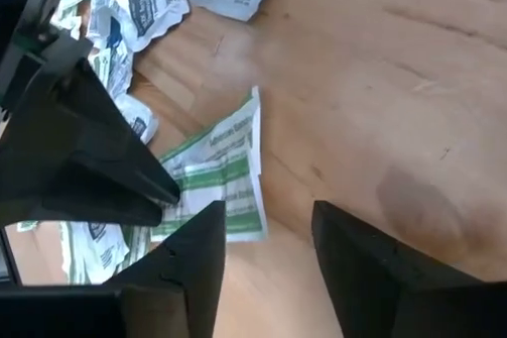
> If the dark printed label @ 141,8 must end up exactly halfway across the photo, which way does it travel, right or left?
right
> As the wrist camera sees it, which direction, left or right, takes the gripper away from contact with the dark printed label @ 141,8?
right
